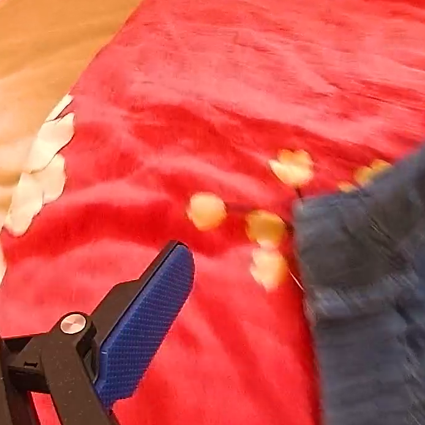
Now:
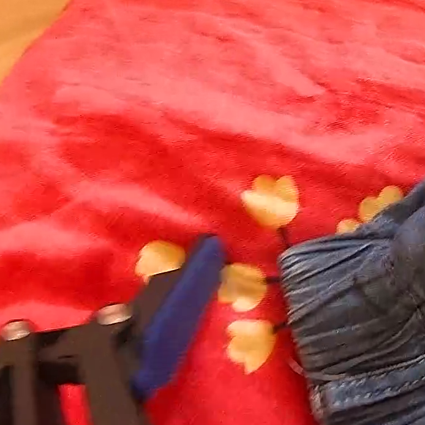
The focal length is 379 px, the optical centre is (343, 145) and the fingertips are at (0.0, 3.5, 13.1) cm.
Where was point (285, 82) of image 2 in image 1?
[306, 82]
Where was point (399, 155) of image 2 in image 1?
[390, 137]
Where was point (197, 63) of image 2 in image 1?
[238, 68]
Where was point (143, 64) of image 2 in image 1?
[196, 68]
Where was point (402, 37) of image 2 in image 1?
[404, 46]
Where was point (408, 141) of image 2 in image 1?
[398, 127]
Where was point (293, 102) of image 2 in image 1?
[311, 97]
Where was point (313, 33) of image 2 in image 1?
[330, 44]
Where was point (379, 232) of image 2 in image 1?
[365, 192]
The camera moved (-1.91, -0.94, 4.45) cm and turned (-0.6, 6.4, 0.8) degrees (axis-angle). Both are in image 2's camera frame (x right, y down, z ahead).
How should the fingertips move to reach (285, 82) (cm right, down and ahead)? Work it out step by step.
In image 1: (306, 82)
Lens distortion: small
With the camera's turn undone = (306, 82) rotated by (0.6, -6.4, -0.8) degrees = (262, 78)
Disparity in x = 262 - 285 = -23 px
Pixels from centre = 262 - 343 = -81 px
Depth = (focal length · move right - pixels from centre · move ahead) / disparity = (379 · (-1.91) - (-81) · 4.45) / (-23) = (-723.89 - (-360.45)) / (-23) = -363.44 / (-23) = 15.8 cm
Right of the camera = (x - centre x) · depth / focal length = (285 - 343) · 15.8 / 379 = -2.4 cm
Down from the camera = (y - centre y) · depth / focal length = (82 - 145) · 15.8 / 379 = -2.6 cm
From the fingertips = (right, down, depth) - fingertips = (-2.4, -2.6, 15.8) - (0.0, 3.5, 13.1) = (-2.4, -6.1, 2.7) cm
Is that point where the fingertips would close? no
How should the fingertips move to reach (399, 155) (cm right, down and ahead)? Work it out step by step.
In image 1: (390, 137)
Lens distortion: small
With the camera's turn undone = (390, 137) rotated by (0.6, -6.4, -0.8) degrees = (347, 133)
Disparity in x = 347 - 399 = -52 px
Pixels from centre = 347 - 343 = 4 px
Depth = (focal length · move right - pixels from centre · move ahead) / disparity = (379 · (-1.91) - 4 · 4.45) / (-52) = (-723.89 - 17.8) / (-52) = -741.69 / (-52) = 14.3 cm
Right of the camera = (x - centre x) · depth / focal length = (399 - 343) · 14.3 / 379 = 2.1 cm
Down from the camera = (y - centre y) · depth / focal length = (155 - 145) · 14.3 / 379 = 0.4 cm
From the fingertips = (right, down, depth) - fingertips = (2.1, 0.4, 14.3) - (0.0, 3.5, 13.1) = (2.1, -3.1, 1.2) cm
Is that point where the fingertips would close? no
